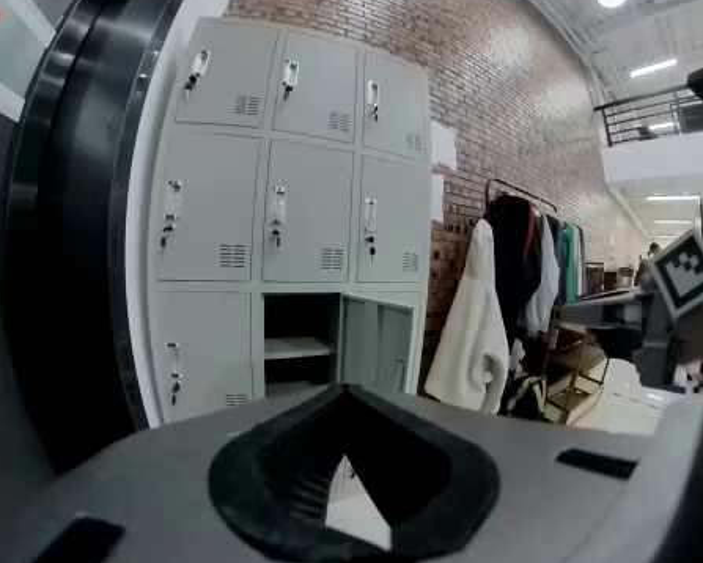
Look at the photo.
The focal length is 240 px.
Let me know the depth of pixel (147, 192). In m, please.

0.47 meters

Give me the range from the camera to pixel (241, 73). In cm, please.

52 centimeters

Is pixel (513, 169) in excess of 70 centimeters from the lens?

Yes

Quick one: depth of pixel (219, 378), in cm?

59 centimeters

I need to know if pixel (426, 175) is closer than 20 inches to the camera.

No

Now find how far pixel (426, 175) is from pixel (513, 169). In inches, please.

62 inches

